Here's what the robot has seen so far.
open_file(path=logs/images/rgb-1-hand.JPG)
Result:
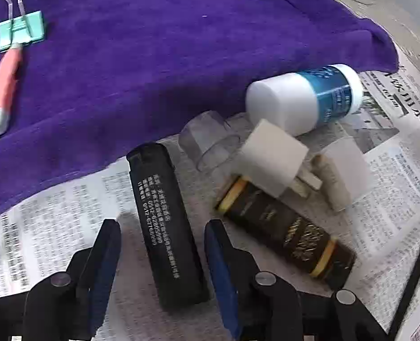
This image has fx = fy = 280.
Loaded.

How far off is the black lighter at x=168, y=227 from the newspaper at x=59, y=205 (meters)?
0.059 m
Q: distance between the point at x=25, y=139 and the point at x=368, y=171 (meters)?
0.169 m
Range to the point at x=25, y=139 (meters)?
0.100 m
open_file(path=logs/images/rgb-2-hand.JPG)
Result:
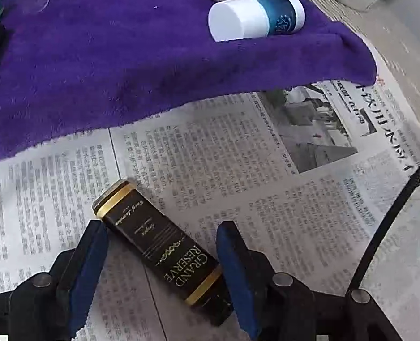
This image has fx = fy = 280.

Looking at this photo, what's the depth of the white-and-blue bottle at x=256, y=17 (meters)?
0.161 m
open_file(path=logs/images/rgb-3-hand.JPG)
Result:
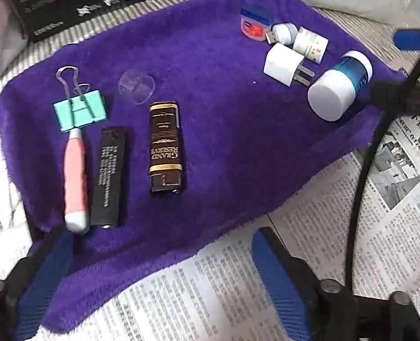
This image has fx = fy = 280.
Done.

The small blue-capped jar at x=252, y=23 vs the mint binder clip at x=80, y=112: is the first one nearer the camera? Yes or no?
No
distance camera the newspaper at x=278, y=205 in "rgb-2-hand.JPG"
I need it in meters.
0.147 m
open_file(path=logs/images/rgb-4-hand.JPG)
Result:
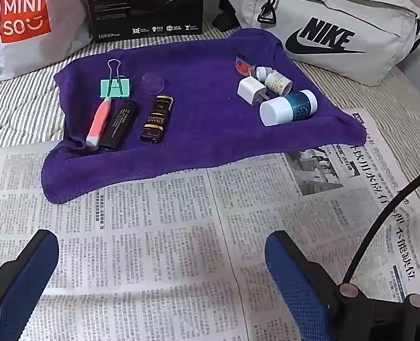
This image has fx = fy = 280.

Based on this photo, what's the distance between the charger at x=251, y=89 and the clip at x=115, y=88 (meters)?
0.185 m
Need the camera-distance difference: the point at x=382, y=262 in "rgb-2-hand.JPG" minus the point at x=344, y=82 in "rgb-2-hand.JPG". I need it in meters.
-0.064 m
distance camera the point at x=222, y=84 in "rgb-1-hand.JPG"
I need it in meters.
0.134 m
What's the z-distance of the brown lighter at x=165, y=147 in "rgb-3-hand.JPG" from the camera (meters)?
0.198 m
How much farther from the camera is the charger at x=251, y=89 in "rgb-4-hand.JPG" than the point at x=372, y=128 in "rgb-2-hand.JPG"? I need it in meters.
0.155 m
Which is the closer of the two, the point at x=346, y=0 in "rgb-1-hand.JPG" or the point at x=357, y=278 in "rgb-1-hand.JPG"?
The point at x=357, y=278 in "rgb-1-hand.JPG"
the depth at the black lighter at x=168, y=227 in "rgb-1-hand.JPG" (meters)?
0.117 m
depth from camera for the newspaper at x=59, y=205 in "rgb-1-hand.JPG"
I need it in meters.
0.124 m
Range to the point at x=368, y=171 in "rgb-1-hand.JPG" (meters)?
0.130 m
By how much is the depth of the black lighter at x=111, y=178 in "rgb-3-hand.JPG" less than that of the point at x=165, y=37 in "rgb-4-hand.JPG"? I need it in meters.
0.289 m
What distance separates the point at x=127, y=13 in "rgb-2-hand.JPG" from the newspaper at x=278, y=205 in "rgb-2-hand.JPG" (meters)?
0.176 m
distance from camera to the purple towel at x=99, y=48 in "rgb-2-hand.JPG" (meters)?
0.160 m
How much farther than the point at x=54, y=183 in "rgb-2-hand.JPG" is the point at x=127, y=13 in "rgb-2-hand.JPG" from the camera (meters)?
0.058 m
